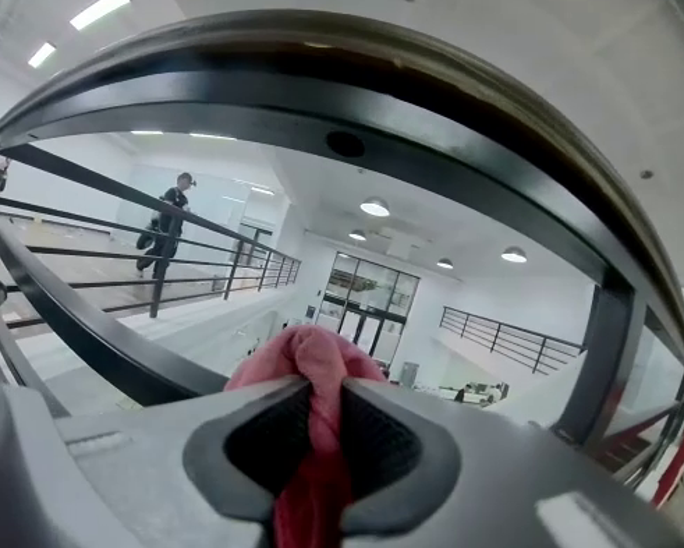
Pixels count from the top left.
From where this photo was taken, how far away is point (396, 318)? It's roughly 752.8 cm from the lens.
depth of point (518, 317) Maybe 420.4 cm.
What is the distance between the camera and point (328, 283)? Maybe 723.2 cm.
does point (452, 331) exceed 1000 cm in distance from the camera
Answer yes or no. no
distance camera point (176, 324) Its depth is about 135.5 cm.
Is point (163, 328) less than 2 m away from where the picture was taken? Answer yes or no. yes
